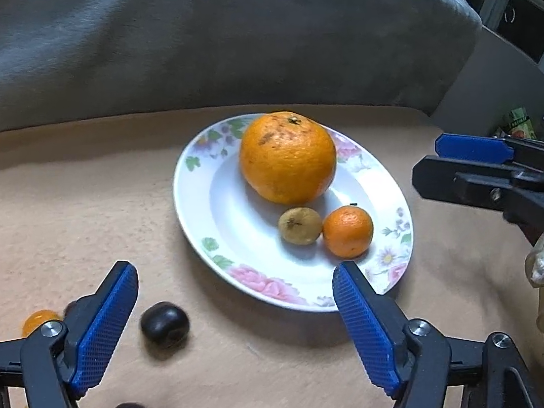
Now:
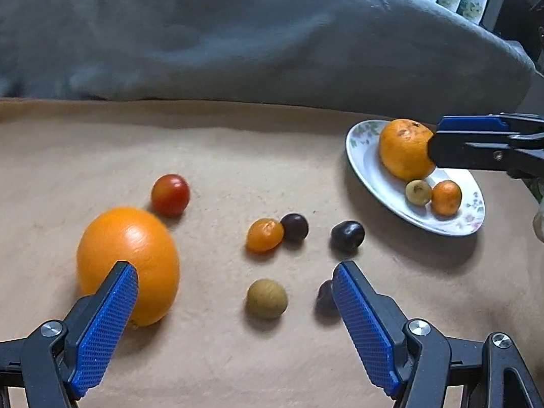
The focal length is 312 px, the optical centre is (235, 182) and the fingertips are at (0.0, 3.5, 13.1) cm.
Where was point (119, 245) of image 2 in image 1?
out of view
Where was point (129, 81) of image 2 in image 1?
out of view
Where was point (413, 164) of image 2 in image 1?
[287, 186]
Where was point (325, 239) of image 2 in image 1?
[137, 328]
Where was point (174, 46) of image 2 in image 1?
out of view
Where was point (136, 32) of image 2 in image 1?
out of view
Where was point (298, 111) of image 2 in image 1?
[124, 121]
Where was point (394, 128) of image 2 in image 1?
[257, 131]
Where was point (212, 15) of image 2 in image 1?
out of view
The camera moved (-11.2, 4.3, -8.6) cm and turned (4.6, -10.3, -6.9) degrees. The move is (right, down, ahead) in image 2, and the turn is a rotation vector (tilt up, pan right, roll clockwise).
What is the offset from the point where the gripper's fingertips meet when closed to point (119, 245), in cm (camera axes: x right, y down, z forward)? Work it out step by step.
In image 1: out of view, so can't triangulate
Depth by eye ≈ 15.5 cm
Right of the camera ≈ -6.2 cm
Down from the camera ≈ 3.4 cm
Offset = (right, down, depth) - fingertips = (-6.2, 3.4, 15.5) - (0.0, 3.5, 13.1) = (-6.2, -0.1, 2.4) cm
If I closed now, would that point be between the fingertips? no
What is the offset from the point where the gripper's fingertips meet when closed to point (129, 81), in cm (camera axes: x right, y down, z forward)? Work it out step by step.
In image 1: out of view, so can't triangulate
Depth by eye ≈ 29.8 cm
Right of the camera ≈ -11.0 cm
Down from the camera ≈ -10.5 cm
Offset = (right, down, depth) - fingertips = (-11.0, -10.5, 29.8) - (0.0, 3.5, 13.1) = (-11.0, -14.0, 16.7) cm
If I closed now, would that point be between the fingertips? no
